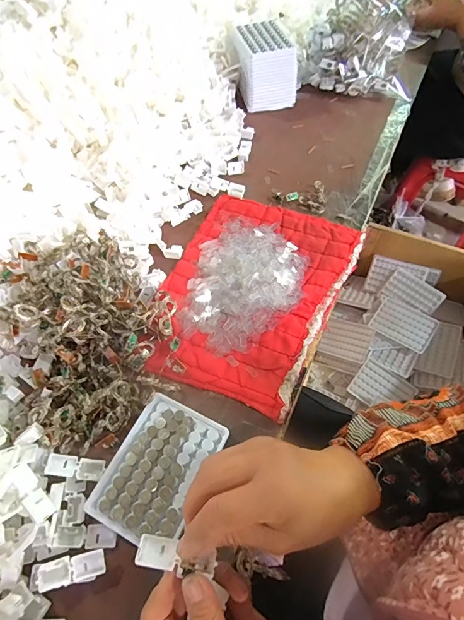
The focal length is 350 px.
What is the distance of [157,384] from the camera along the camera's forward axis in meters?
0.40

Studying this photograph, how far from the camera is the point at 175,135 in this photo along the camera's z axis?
0.59 m

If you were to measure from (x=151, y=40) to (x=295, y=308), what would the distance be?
0.52 meters

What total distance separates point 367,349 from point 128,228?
581 mm

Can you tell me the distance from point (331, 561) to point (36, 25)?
85.2 cm

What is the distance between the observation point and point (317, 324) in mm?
448

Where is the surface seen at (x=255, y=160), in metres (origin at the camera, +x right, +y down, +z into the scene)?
(0.040, -0.260, 0.614)

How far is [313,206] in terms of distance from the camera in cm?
55.4

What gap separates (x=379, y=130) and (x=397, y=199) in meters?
0.58

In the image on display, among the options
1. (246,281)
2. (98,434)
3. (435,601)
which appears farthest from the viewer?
(246,281)

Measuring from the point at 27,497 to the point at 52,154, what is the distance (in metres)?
0.42

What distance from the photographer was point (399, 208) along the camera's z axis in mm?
1162

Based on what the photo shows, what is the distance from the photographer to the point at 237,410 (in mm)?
398

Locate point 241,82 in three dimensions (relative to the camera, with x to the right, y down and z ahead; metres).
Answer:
(0.018, -0.450, 0.696)

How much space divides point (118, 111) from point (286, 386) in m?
0.47

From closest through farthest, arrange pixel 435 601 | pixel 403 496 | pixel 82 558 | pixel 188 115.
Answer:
pixel 435 601 → pixel 403 496 → pixel 82 558 → pixel 188 115

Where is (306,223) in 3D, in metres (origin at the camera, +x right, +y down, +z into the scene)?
(0.113, -0.130, 0.530)

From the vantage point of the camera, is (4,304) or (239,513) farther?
(4,304)

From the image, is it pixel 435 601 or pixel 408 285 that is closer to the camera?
pixel 435 601

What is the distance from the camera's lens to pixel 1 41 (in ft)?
1.48

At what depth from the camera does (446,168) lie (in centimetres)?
101.1

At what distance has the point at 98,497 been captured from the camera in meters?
0.34

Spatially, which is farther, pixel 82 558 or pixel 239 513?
pixel 82 558
